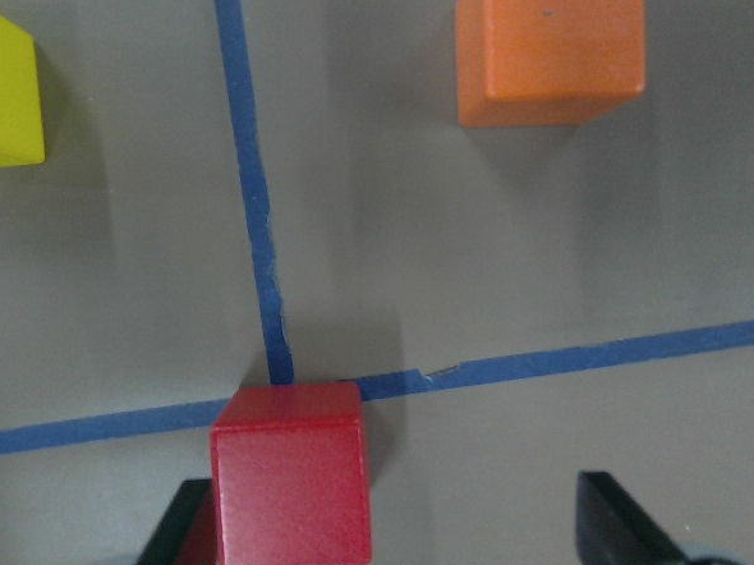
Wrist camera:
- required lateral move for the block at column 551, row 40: Right.
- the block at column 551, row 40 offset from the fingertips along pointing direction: 1.3 in.
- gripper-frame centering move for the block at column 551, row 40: Right: 2.0 in and up: 5.0 in.
